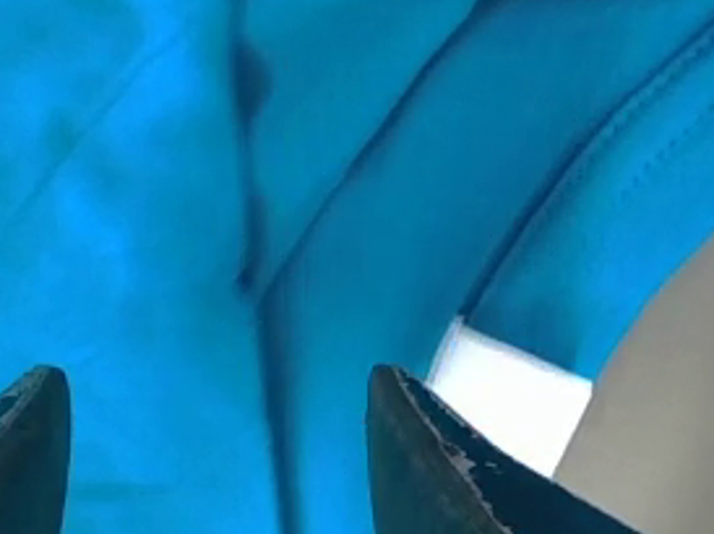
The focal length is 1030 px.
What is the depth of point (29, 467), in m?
0.116
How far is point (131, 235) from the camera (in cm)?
16.5
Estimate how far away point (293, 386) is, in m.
0.173
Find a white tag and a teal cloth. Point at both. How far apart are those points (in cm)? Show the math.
White tag: pixel (530, 405), depth ≈ 16.1 cm
Teal cloth: pixel (175, 9), depth ≈ 14.8 cm
Gap across the image ≈ 8.1 cm
Depth gap = 16.1 - 14.8 = 1.3 cm
Straight-line distance = √(gap across the image² + depth gap²) = √(8.1² + 1.3²) = 8.2 cm
